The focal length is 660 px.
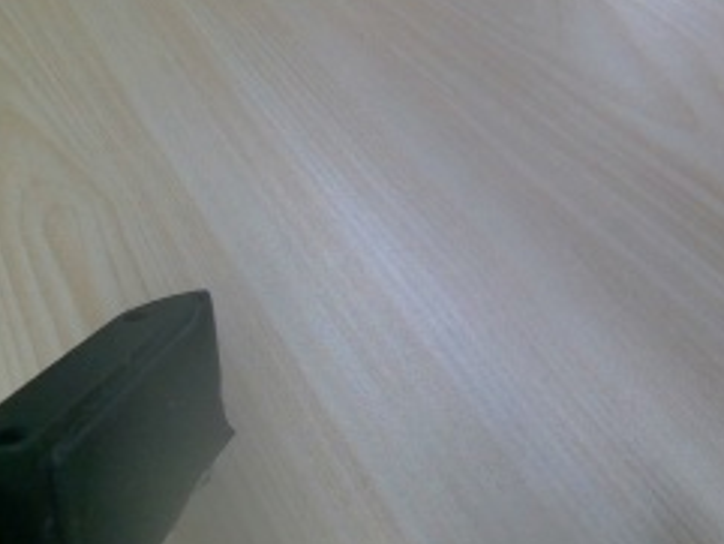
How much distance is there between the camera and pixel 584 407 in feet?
0.466

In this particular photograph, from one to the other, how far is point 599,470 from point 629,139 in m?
0.097

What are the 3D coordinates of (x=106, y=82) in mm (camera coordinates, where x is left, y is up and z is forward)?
(83, 62, 230)

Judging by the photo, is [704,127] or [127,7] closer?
[704,127]

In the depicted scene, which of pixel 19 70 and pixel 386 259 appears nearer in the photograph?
pixel 386 259

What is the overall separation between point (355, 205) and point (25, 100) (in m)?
0.123

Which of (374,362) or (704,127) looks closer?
(374,362)

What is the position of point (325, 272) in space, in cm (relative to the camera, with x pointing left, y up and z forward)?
(0.9, 0.0, 17.4)

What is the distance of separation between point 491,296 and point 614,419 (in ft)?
0.138

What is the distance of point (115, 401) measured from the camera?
7.3cm

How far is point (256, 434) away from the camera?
0.154m

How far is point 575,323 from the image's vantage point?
0.503 feet

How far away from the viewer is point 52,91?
232mm

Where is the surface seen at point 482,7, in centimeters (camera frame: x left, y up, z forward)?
(-4.2, 9.2, 22.3)

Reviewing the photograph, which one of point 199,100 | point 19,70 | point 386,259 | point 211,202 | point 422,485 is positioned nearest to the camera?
point 422,485

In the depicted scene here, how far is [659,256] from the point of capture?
0.158 meters

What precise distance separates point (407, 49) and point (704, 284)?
122 mm

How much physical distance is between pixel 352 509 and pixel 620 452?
0.193ft

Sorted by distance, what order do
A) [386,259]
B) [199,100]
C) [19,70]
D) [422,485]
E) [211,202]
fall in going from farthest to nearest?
[19,70]
[199,100]
[211,202]
[386,259]
[422,485]

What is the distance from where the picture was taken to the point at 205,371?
0.307 feet

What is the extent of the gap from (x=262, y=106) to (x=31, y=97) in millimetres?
79

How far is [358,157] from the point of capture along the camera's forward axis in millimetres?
194

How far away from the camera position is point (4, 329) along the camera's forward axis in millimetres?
183
